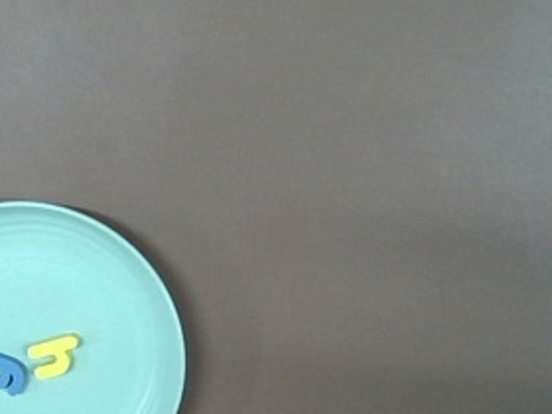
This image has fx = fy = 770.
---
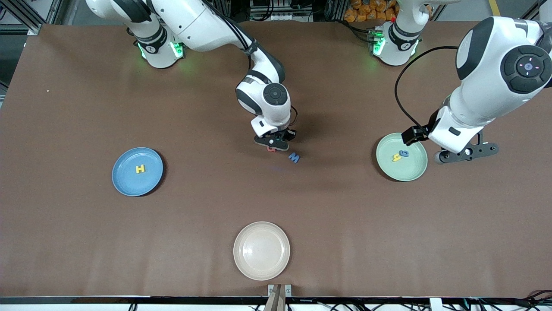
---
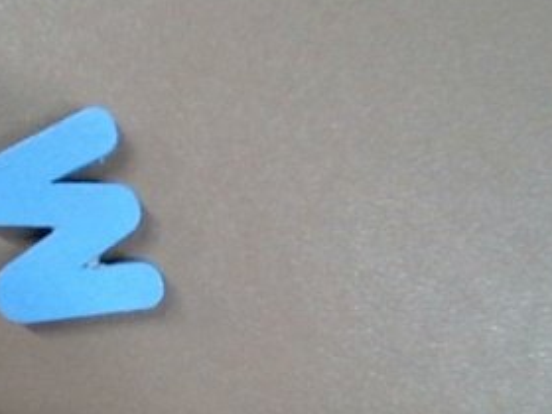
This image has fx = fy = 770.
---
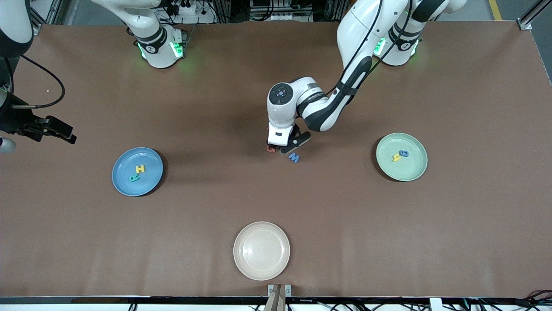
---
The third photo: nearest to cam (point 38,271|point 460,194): point 38,271
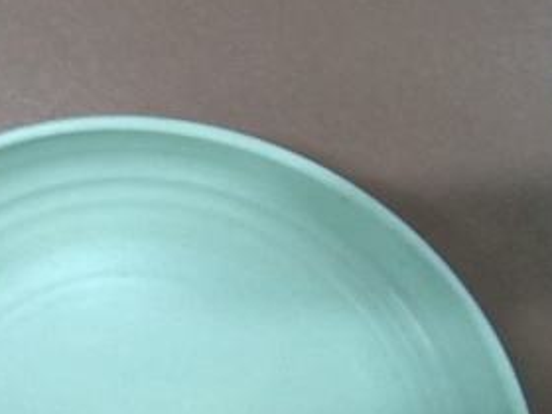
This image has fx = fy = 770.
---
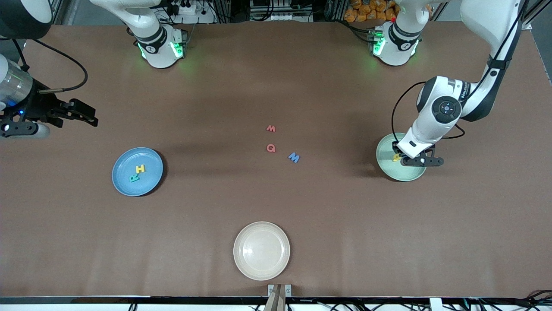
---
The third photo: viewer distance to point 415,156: 15.6 centimetres
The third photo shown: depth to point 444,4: 15.7 centimetres
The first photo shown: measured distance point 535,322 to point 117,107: 29.1 centimetres
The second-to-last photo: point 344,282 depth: 19.3 centimetres
